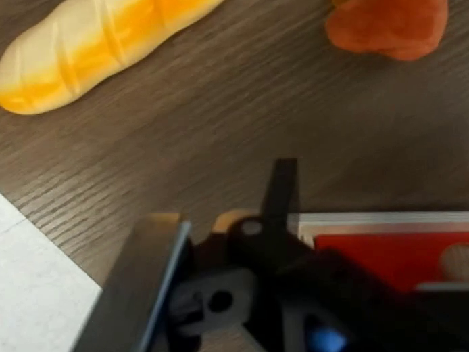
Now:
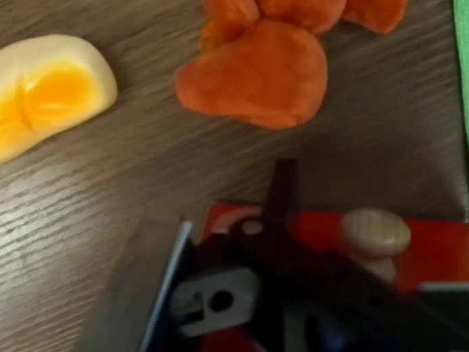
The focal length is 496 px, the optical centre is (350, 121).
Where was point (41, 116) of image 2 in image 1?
[172, 7]
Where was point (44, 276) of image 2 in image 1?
[169, 179]
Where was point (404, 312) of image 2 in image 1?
on the gripper
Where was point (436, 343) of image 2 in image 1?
on the gripper
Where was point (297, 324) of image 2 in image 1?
on the gripper
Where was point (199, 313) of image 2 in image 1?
on the gripper
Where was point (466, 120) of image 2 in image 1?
out of view
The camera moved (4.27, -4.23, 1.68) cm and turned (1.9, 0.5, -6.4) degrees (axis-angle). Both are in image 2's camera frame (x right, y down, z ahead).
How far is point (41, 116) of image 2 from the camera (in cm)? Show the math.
Match in image 1: (172, 7)
Lens distortion: small
Without the rotation = (172, 7) rotated by (-1.9, -0.5, 6.4) degrees = (181, 5)
Disparity in x = 181 − 41 = 140 px
Pixels from centre = 181 − 350 = -169 px
Depth = (focal length × move right − pixels from centre × move ahead) / disparity = (496 × 4.27 − (-169) × 1.68) / 140 = (2117.92 − (-283.92)) / 140 = 2401.84 / 140 = 17.2 cm
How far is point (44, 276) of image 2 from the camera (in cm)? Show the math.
Match in image 1: (169, 179)
Lens distortion: small
Without the rotation = (169, 179) rotated by (-1.9, -0.5, 6.4) degrees = (157, 175)
Disparity in x = 157 − 44 = 113 px
Pixels from centre = 157 − 350 = -193 px
Depth = (focal length × move right − pixels from centre × move ahead) / disparity = (496 × 4.27 − (-193) × 1.68) / 113 = (2117.92 − (-324.24)) / 113 = 2442.16 / 113 = 21.6 cm
